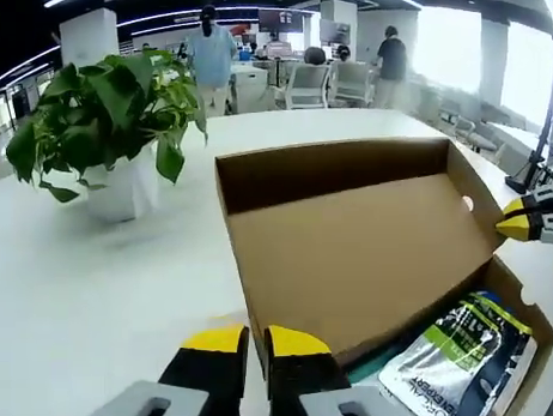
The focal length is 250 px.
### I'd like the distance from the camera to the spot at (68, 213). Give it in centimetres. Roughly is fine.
41 centimetres

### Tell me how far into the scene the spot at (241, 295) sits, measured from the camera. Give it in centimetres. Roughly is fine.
29 centimetres

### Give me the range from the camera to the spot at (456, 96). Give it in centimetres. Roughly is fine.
315 centimetres

